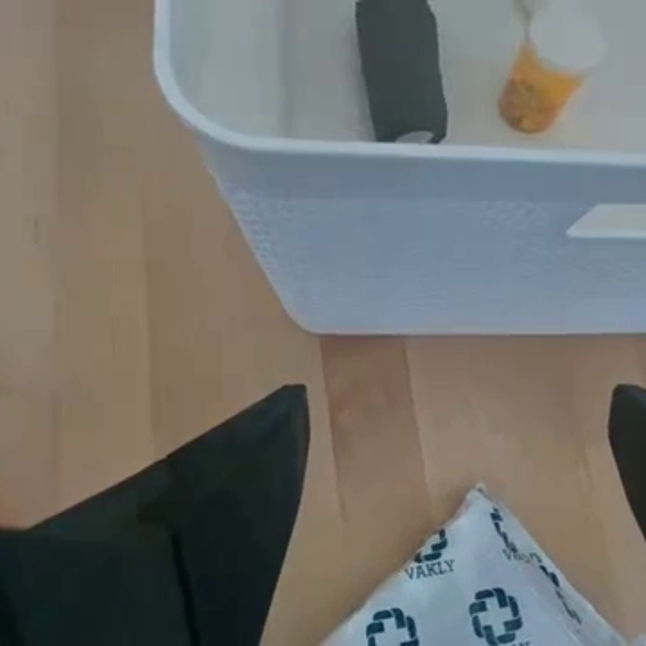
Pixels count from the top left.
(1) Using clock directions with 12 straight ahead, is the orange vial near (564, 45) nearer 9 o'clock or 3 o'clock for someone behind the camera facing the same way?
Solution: 3 o'clock.
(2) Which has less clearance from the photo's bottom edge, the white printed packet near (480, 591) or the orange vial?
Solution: The white printed packet.
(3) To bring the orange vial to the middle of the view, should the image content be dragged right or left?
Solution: Left.
